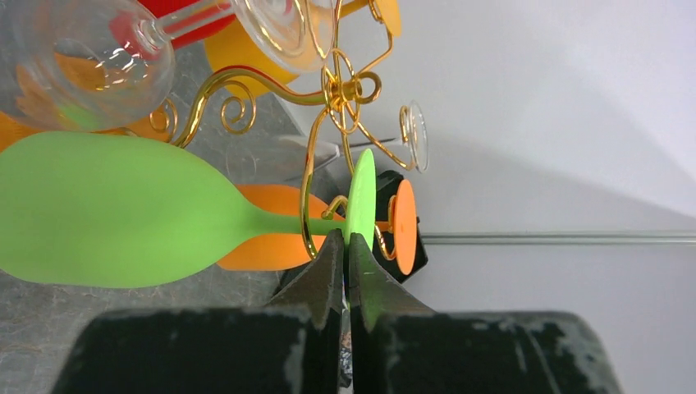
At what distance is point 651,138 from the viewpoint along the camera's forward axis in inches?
25.64

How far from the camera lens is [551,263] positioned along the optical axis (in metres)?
0.920

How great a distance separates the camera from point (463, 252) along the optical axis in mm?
1030

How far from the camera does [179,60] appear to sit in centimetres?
49.7

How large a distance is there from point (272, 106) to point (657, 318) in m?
0.940

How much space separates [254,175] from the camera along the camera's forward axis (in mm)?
629

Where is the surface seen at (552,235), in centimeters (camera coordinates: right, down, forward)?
(53.4, 9.9, 94.5)

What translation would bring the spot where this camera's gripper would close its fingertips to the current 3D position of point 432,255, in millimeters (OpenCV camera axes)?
(239, 153, 910)

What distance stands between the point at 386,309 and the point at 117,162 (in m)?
0.144

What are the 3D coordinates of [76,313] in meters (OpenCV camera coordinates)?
(-0.288, 0.121, 0.365)

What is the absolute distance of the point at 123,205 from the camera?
15.1 cm

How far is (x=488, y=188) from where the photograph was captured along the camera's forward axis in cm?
85.6

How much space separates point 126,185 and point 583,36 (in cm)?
63.0

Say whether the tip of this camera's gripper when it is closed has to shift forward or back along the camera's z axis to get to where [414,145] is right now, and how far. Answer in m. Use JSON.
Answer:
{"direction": "forward", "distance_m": 0.182}

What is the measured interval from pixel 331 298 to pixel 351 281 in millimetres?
15

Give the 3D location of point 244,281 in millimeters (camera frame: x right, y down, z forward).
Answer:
(-183, 140, 593)

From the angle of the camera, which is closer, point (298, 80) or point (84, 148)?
point (84, 148)

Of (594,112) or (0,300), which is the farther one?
(594,112)

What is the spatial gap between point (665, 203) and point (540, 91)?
0.441 meters

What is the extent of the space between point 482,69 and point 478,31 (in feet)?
0.230

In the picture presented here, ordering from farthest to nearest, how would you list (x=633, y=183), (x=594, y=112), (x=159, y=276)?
(x=633, y=183) > (x=594, y=112) > (x=159, y=276)

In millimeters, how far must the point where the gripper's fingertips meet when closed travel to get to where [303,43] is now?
89

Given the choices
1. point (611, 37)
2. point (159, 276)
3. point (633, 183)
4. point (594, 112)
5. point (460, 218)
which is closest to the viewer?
point (159, 276)

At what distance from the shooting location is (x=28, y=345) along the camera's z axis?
1.081 feet

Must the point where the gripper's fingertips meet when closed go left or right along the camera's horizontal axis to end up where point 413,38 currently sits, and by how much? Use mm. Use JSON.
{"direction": "right", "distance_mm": 100}

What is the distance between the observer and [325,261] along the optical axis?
4.32 inches

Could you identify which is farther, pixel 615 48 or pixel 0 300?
pixel 615 48
